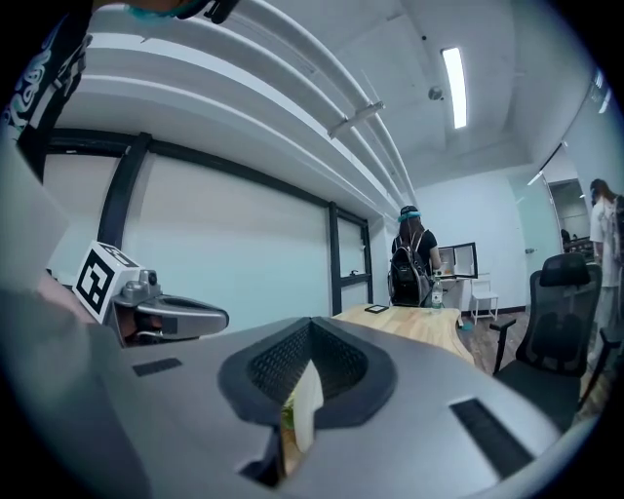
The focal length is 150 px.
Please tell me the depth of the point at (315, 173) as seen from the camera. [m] 1.093 m
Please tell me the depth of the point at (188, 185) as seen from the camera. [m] 0.709 m
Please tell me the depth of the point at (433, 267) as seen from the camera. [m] 1.062 m
